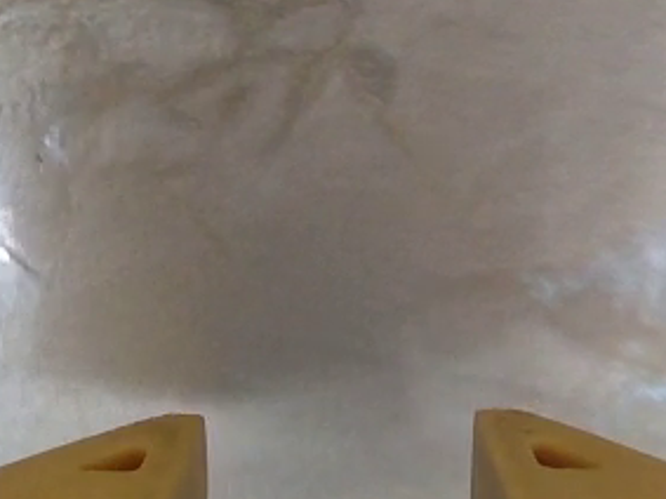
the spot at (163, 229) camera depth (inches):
3.6
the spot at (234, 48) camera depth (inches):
3.2
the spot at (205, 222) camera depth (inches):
3.6
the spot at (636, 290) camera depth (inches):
4.0
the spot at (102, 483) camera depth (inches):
3.1
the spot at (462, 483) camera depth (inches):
4.6
